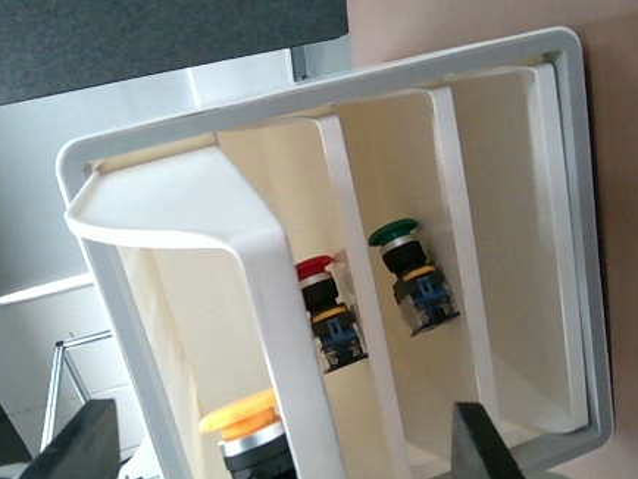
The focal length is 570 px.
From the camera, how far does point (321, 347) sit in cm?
38.8

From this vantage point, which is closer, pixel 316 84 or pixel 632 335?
pixel 316 84

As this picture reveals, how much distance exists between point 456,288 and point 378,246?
6.8 cm

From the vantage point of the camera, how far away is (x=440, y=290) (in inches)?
15.16

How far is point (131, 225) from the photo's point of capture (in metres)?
0.205

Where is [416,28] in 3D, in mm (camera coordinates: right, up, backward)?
(93, 201, -533)

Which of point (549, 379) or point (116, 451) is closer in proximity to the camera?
point (116, 451)

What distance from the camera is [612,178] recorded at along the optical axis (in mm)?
330

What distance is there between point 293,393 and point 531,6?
299 mm

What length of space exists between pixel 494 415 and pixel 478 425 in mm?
257

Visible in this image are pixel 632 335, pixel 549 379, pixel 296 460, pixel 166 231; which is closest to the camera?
pixel 166 231

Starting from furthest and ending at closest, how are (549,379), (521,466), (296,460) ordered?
(549,379) → (521,466) → (296,460)

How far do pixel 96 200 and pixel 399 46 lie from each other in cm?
43.1

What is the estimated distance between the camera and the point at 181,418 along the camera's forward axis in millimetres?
335

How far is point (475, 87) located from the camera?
338 mm

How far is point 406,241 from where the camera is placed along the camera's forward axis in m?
0.397

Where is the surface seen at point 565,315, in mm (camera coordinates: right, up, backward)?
(160, -49, -370)

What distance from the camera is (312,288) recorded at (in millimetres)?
395

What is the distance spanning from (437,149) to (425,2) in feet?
0.777

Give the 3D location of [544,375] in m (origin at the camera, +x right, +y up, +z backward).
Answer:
(0.164, -0.099, -0.417)

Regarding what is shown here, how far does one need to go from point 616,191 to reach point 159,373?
0.280 m

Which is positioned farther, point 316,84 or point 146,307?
point 146,307

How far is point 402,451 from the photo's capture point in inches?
14.28
